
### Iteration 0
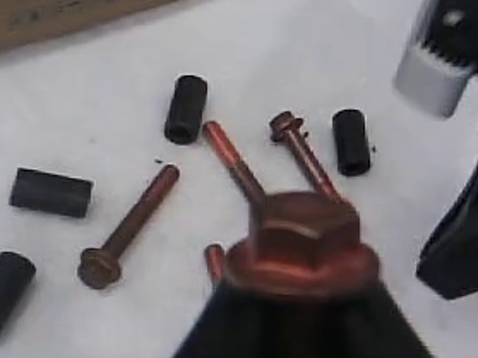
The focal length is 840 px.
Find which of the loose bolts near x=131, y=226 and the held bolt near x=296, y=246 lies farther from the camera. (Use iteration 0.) loose bolts

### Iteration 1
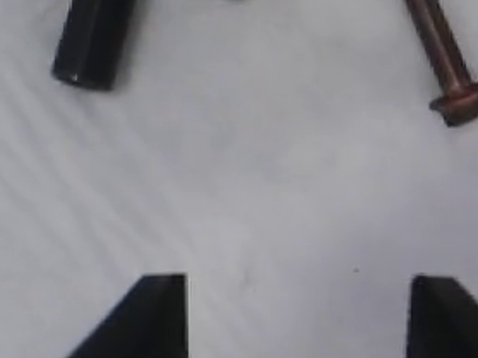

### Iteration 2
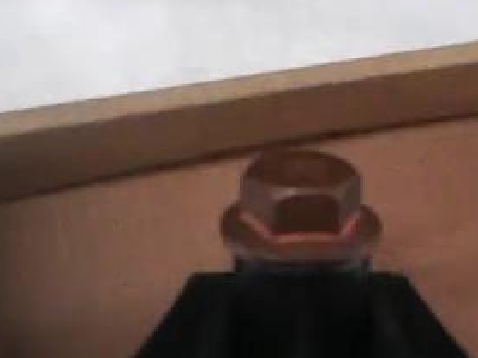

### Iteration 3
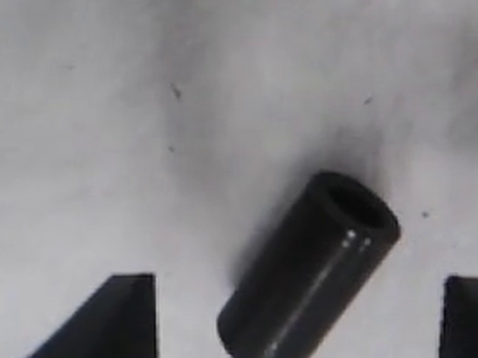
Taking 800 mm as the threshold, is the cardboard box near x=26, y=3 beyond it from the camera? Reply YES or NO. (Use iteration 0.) NO
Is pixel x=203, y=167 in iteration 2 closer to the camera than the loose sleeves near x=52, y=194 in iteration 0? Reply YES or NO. YES
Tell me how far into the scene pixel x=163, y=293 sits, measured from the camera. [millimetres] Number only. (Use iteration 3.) 164
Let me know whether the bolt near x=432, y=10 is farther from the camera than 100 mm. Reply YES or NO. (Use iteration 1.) YES
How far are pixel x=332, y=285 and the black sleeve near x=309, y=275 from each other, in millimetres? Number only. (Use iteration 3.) 4
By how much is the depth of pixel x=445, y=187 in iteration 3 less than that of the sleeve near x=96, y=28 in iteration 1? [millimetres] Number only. 89
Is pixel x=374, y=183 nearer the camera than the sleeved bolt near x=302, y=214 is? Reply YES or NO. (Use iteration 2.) NO
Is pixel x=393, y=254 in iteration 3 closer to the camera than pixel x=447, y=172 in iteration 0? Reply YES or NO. YES
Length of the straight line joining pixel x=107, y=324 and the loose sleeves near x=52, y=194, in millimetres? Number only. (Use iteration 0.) 62
